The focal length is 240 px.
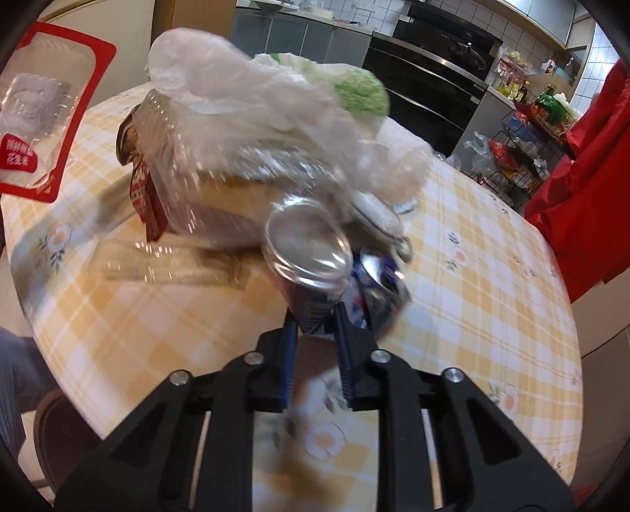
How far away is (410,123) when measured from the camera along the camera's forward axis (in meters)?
1.57

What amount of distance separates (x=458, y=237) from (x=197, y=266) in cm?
29.2

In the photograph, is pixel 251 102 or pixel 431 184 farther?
pixel 431 184

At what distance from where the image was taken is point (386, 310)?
15.0 centimetres

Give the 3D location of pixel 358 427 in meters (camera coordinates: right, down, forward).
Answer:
(0.028, 0.113, 0.124)

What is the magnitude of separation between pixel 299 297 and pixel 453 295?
0.596 ft

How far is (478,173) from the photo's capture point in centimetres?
111.1

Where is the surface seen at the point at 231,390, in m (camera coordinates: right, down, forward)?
(-0.025, 0.041, 0.060)

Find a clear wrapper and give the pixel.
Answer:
(169,264)

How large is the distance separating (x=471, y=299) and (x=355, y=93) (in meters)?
0.22

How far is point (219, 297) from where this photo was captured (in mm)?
159

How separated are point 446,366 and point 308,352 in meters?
0.12

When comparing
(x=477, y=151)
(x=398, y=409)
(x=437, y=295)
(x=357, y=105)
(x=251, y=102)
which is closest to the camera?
(x=398, y=409)

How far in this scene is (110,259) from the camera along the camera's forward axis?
0.487ft

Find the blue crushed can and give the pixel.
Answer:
[311,268]

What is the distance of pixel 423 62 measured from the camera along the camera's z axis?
117.5cm

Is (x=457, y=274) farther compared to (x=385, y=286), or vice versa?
(x=457, y=274)

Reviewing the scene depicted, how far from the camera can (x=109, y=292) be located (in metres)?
0.13

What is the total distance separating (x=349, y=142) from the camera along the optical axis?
0.414 ft
